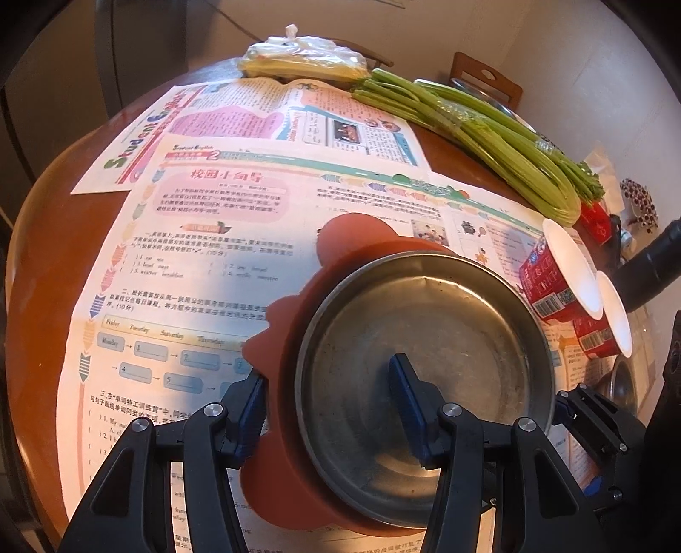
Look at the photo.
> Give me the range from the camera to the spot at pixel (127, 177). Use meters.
Somewhere near 0.166 m.
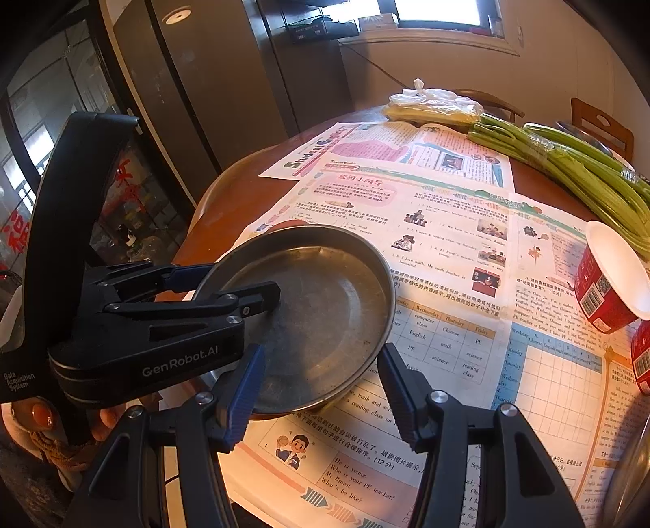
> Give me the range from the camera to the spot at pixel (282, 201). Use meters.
Somewhere near 0.309 m.
